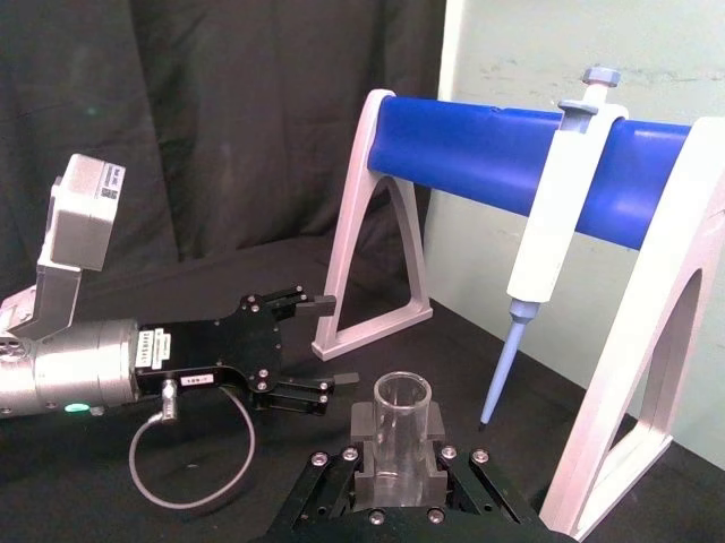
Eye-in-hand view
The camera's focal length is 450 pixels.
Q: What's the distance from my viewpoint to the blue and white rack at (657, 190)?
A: 9.6 inches or so.
